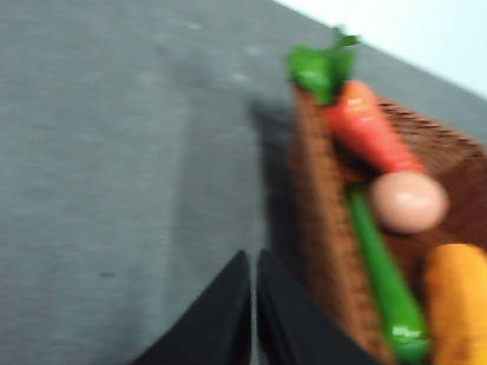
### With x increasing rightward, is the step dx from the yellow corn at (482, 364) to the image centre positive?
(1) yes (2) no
(2) no

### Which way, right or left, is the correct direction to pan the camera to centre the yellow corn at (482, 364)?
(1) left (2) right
(2) right

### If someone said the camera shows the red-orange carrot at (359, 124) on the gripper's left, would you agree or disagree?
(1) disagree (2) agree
(1) disagree

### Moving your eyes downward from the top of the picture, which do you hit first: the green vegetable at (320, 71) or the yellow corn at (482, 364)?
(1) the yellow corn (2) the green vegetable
(2) the green vegetable

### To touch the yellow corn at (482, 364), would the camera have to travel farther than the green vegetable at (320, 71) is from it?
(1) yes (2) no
(2) no

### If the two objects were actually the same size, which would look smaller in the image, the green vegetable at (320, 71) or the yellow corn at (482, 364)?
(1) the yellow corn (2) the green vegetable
(2) the green vegetable

